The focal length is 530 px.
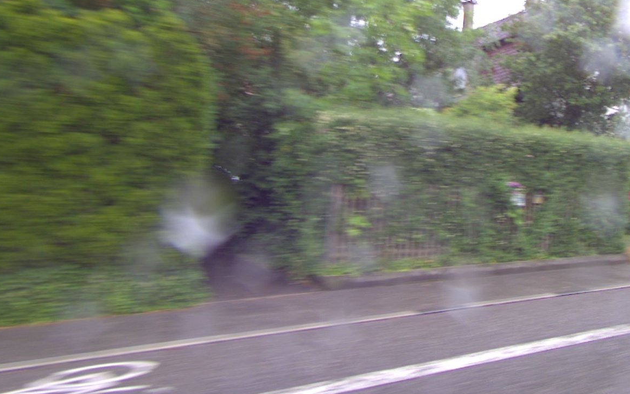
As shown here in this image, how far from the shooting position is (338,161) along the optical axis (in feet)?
24.0

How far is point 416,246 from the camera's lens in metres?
7.91

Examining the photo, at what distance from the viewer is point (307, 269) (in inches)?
298

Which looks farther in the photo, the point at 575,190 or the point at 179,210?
the point at 575,190

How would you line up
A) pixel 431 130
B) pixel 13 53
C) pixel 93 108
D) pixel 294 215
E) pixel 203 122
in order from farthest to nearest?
pixel 294 215, pixel 431 130, pixel 203 122, pixel 93 108, pixel 13 53

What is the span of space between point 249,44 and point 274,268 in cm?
340

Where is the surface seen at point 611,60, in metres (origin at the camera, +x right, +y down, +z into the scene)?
(9.13, -4.04, 15.50)

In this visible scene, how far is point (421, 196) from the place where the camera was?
795 centimetres

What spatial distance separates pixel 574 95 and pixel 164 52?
1358 centimetres

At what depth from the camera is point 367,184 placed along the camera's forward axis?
24.8 ft

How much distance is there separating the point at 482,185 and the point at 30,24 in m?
6.40

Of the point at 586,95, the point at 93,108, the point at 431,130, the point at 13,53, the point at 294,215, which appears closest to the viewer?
the point at 13,53

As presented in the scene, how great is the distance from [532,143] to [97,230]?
673 cm

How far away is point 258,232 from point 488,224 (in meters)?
4.01

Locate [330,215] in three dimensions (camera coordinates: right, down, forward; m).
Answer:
(0.22, 0.24, 7.35)

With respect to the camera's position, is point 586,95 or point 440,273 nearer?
point 440,273

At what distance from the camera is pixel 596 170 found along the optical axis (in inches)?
380

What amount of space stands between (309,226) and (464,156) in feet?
8.90

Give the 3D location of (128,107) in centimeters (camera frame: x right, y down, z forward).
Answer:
(-206, -97, 621)

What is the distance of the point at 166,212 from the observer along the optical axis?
6.37 m

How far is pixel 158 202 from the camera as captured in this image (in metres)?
6.38

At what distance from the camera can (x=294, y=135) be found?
28.2 feet

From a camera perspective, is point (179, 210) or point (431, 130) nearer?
point (179, 210)
